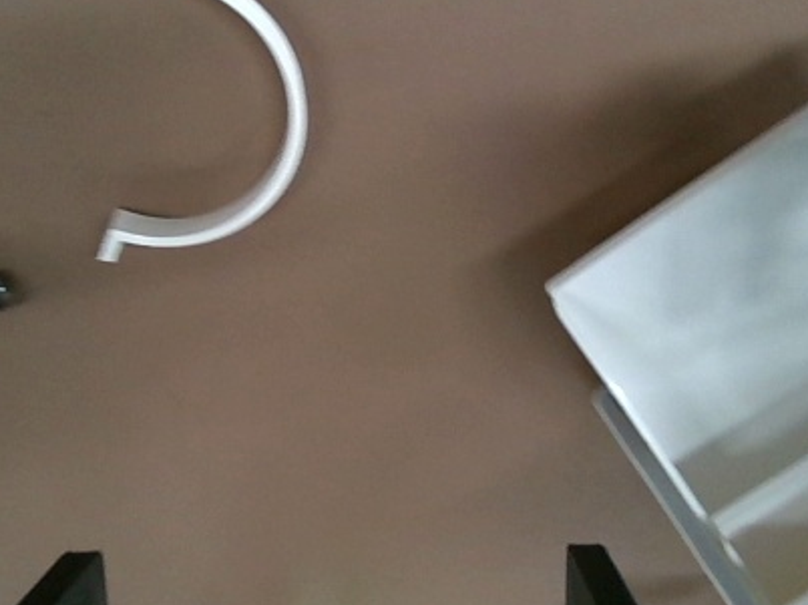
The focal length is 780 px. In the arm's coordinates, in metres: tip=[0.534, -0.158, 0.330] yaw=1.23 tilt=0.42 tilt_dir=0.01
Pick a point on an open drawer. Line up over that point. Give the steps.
Open drawer: at (746, 322)
Going straight down, the gripper lands at: (281, 113)
Error right in the image: about 0.270 m
Error up in the image: about -0.124 m
Image right, in the arm's axes = (cos(yaw), sin(yaw)) = (cos(1.23), sin(1.23)) = (0.334, 0.942)
Image up, in the arm's axes = (-sin(yaw), cos(yaw)) = (-0.942, 0.334)
Move = error right * image right + error up * image up = 0.270 * (0.334, 0.942) + (-0.124) * (-0.942, 0.334) = (0.207, 0.213) m
Target = tip + move = (0.534, -0.158) + (0.207, 0.213) = (0.741, 0.055) m
Distance to move = sqrt(0.207^2 + 0.213^2) = 0.297 m
Already lined up (within 0.02 m)? 0.297 >= 0.02, so no
